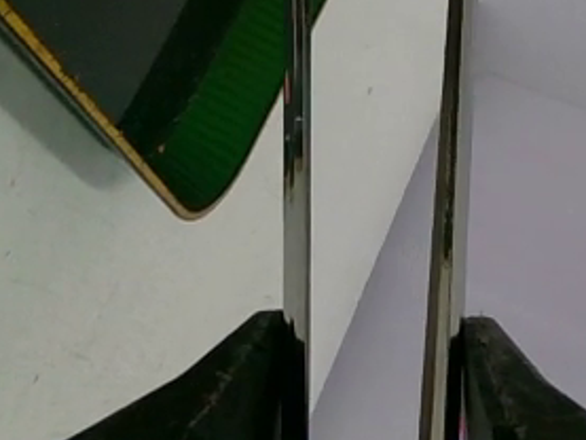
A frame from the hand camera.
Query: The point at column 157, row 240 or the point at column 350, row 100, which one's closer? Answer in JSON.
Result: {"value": "point at column 157, row 240"}
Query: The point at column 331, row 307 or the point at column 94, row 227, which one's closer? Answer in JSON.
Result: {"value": "point at column 94, row 227"}
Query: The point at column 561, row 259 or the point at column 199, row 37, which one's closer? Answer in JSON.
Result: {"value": "point at column 199, row 37"}
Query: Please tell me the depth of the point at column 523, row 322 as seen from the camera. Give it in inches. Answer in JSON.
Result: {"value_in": 34.6}
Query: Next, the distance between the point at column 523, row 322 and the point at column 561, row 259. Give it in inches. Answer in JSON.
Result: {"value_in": 3.3}
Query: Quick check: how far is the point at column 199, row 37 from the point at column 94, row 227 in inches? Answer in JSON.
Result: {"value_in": 2.4}
